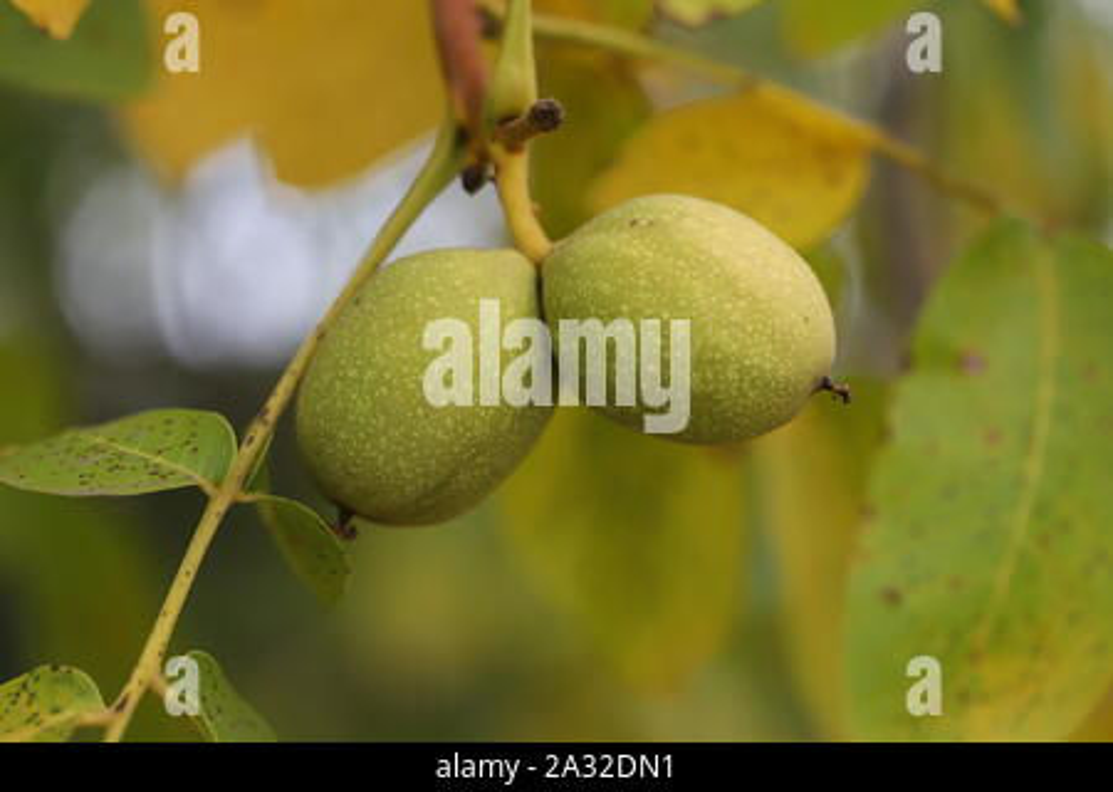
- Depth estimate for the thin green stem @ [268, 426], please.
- 38.9 cm
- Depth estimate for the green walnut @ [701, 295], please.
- 38.7 cm
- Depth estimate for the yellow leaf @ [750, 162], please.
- 49.1 cm
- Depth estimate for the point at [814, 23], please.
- 52.0 cm
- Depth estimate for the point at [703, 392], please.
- 38.6 cm
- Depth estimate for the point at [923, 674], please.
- 43.7 cm
